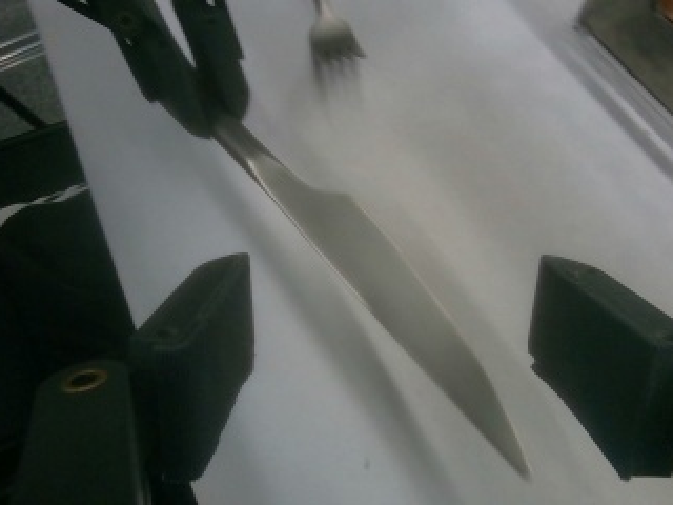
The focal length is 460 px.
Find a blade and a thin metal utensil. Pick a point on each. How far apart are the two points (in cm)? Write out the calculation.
Blade: pixel (333, 224), depth: about 20.4 cm
Thin metal utensil: pixel (333, 43), depth: about 24.1 cm
Offset across the image: about 9.8 cm
Depth offset = 24.1 - 20.4 = 3.7 cm
Total distance = sqrt(offset across the image^2 + depth offset^2) = sqrt(9.8^2 + 3.7^2) = 10.5 cm
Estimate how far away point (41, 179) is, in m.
0.350
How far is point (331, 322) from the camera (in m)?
0.189
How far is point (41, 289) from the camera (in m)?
0.243
